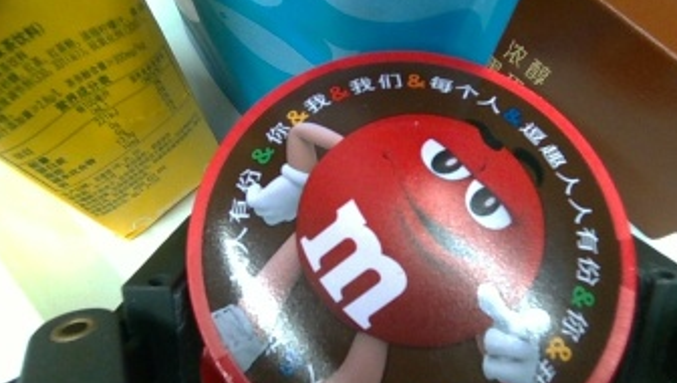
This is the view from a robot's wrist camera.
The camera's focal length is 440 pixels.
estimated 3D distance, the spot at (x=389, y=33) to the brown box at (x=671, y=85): 2.9 inches
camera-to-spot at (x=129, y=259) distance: 5.5 inches
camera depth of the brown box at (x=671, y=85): 4.0 inches
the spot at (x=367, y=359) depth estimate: 2.4 inches
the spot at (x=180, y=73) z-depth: 4.2 inches
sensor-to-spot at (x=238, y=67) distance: 4.8 inches
